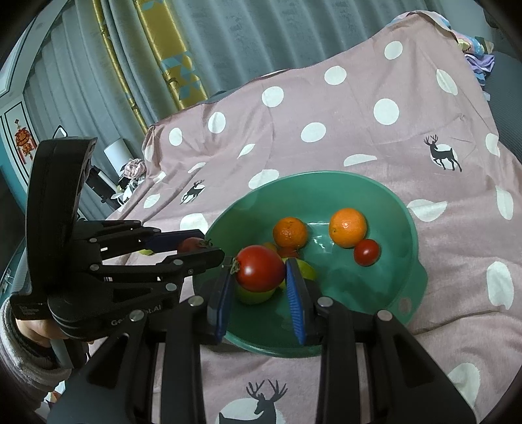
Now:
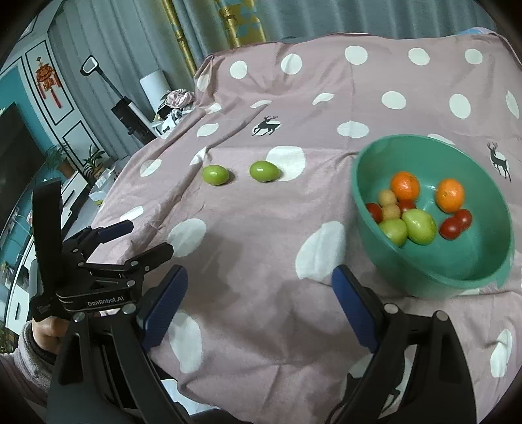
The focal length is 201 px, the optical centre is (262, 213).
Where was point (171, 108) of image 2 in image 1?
[129, 179]
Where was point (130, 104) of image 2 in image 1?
[100, 173]
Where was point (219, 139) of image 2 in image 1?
[153, 211]
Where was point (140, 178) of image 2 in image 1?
hidden
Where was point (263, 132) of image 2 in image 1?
[189, 199]
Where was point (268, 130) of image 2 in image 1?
[193, 197]
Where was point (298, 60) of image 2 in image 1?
[222, 118]
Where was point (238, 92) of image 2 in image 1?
[179, 158]
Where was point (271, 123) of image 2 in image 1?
[198, 188]
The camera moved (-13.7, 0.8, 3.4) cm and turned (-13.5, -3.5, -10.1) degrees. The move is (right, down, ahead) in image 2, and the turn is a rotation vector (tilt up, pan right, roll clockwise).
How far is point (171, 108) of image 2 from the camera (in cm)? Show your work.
Same point in image 1: (129, 179)
Lens distortion: too large to triangulate
Depth by eye ≈ 72.7 cm
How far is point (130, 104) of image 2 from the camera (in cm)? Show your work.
Same point in image 1: (100, 173)
Lens distortion: too large to triangulate
Depth by eye ≈ 105.6 cm
